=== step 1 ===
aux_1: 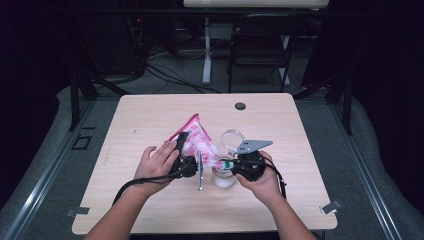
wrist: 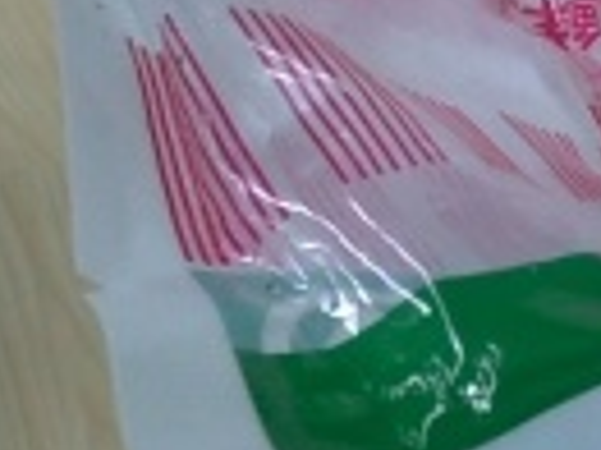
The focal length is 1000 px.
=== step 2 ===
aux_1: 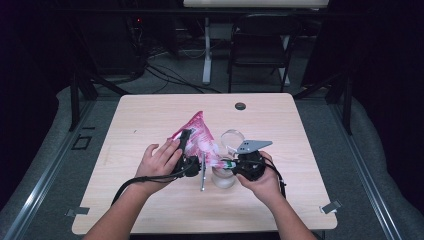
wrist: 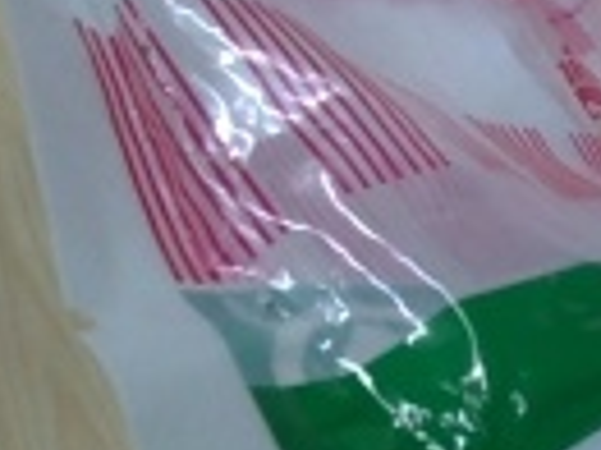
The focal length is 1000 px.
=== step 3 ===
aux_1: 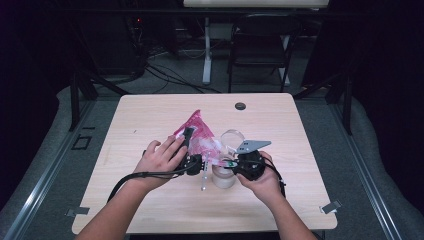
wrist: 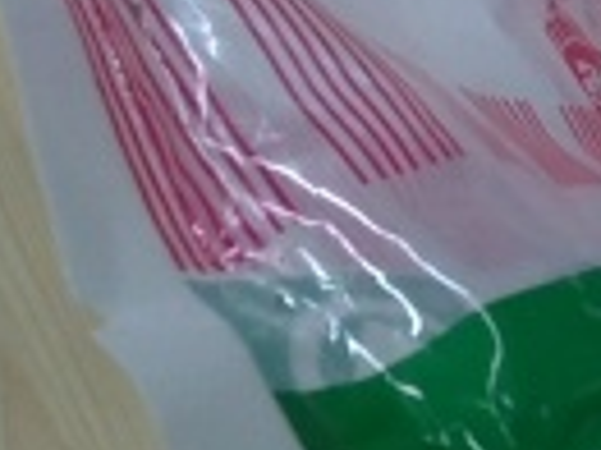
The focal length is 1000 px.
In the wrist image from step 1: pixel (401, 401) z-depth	73 mm.
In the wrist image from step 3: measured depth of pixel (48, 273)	291 mm.
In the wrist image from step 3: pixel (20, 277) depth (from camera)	293 mm.
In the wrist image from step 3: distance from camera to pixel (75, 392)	265 mm.
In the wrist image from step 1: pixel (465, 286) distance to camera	80 mm.
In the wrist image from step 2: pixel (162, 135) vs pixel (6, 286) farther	Pixel (6, 286).
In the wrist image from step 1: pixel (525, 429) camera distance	70 mm.
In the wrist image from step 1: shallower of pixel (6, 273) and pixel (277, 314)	Pixel (277, 314).
